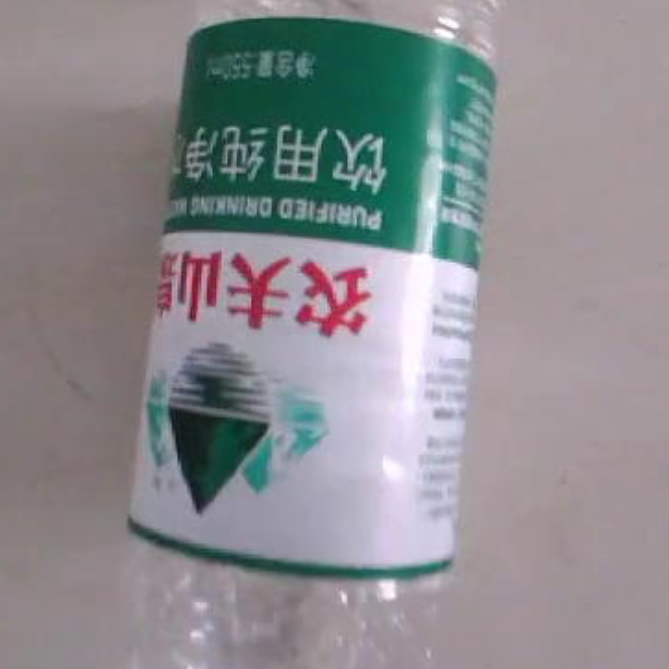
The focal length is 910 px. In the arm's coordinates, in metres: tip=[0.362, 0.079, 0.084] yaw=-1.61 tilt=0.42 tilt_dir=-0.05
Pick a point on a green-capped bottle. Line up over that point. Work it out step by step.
Green-capped bottle: at (305, 340)
Going straight down, the gripper lands at: (323, 494)
Gap right in the image ≈ -0.004 m
Gap up in the image ≈ 0.024 m
Image right, in the arm's axes = (cos(yaw), sin(yaw)) = (cos(-1.61), sin(-1.61)) = (-0.039, -0.999)
Image up, in the arm's axes = (-sin(yaw), cos(yaw)) = (0.999, -0.039)
Move = gap right × image right + gap up × image up = -0.004 × (-0.039, -0.999) + 0.024 × (0.999, -0.039) = (0.024, 0.003) m
Target = tip + move = (0.362, 0.079) + (0.024, 0.003) = (0.386, 0.082) m
Length of the move = √(0.024² + 0.003²) = 0.024 m
Lined up before the move (within 0.02 m)? 0.024 ≥ 0.02, so no
